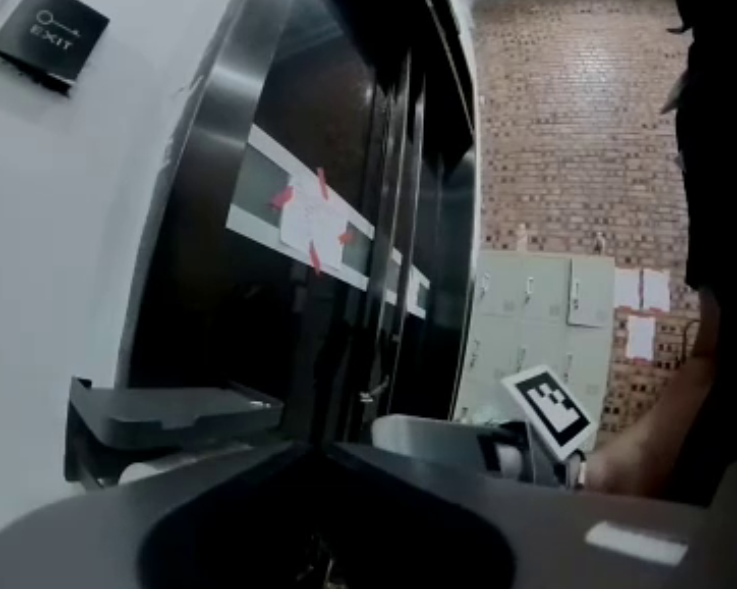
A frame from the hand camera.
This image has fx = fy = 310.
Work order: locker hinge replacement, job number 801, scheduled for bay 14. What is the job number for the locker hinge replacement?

The job number is 801.

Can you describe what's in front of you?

A dark glass door with a sheet of paper taped to it stands beside a white wall with an exit sign, while pale lockers, a patterned wall, a black-and-white square marker and part of a person in dark clothing are on the right.

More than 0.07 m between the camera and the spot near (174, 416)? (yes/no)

yes

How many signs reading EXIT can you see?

There is one.

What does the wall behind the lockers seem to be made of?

It seems to be made of brick.

